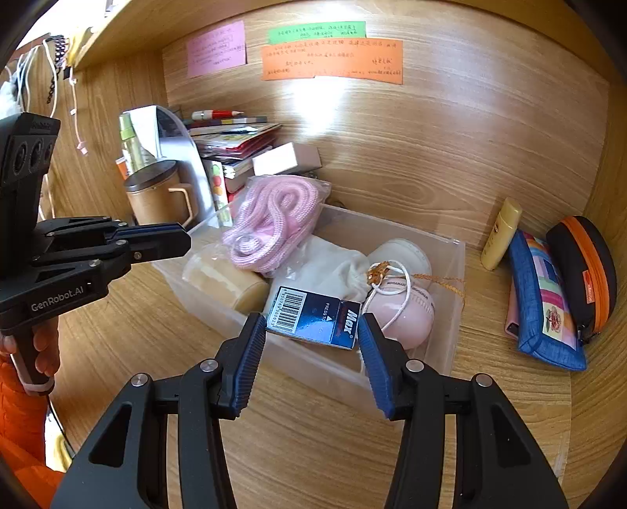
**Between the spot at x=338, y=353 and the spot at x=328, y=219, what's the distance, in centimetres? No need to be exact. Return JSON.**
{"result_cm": 14}

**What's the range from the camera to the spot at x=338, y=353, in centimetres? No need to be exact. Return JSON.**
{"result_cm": 20}

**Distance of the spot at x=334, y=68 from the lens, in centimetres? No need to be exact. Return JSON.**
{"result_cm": 25}

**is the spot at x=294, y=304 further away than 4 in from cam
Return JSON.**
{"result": true}

